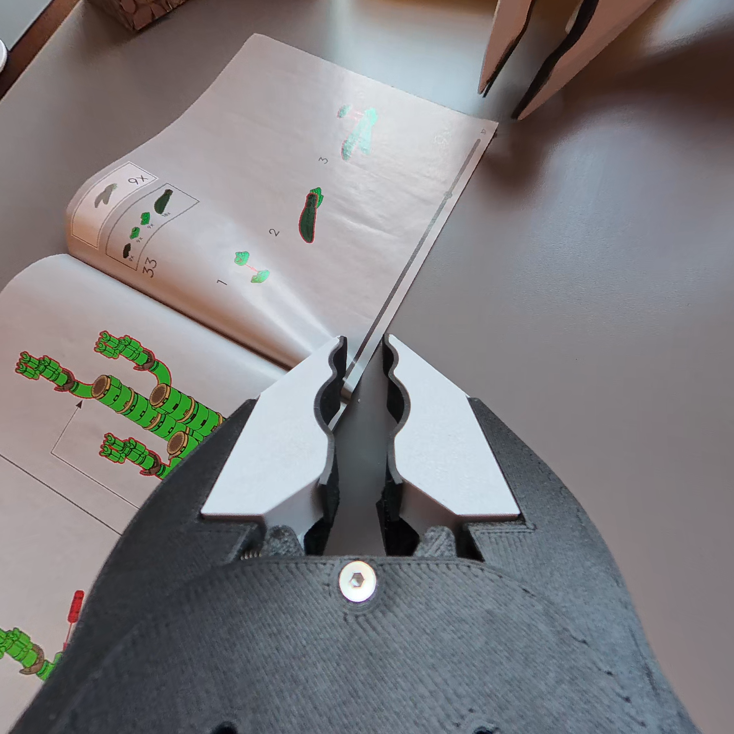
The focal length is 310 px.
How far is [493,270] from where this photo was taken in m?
0.164

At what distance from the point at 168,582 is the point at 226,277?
0.142m

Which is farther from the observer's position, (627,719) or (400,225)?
(400,225)

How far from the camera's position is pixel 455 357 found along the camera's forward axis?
153 millimetres

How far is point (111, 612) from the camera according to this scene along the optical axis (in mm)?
50

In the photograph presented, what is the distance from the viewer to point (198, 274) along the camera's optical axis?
0.529 ft

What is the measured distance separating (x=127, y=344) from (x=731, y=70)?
390 millimetres

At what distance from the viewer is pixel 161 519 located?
0.207 ft

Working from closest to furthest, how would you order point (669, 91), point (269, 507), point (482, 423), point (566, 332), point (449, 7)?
point (269, 507) < point (482, 423) < point (566, 332) < point (669, 91) < point (449, 7)

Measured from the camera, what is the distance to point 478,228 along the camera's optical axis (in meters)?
0.171

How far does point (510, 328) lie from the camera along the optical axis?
157 millimetres

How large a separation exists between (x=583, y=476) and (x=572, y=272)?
103 mm

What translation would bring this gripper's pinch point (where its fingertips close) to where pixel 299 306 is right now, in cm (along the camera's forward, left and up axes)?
(0.6, 3.4, 1.7)

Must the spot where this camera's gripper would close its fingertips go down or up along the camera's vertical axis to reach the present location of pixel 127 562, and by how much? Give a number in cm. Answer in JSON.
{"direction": "down", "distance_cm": 5.0}

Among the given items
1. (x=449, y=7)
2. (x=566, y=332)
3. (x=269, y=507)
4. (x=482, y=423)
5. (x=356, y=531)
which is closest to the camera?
(x=269, y=507)

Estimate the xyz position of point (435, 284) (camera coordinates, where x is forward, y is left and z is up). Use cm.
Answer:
(16.3, -3.6, 4.4)

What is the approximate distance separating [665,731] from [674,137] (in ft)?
0.896

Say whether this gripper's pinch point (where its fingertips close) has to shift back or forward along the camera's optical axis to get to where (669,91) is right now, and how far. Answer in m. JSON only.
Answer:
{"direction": "forward", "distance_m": 0.038}

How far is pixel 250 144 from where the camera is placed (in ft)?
0.609

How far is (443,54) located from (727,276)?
0.700 ft

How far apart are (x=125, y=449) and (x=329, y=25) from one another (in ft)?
0.954

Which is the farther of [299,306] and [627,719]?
[299,306]

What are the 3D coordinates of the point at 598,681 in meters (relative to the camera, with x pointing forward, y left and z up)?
(0.040, -0.030, -0.041)

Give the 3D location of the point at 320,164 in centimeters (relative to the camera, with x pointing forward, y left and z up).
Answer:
(18.2, 2.7, 12.0)

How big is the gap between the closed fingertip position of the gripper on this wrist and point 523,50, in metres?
0.223

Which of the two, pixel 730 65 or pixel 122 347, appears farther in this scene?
pixel 730 65

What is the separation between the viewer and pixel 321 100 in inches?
7.62
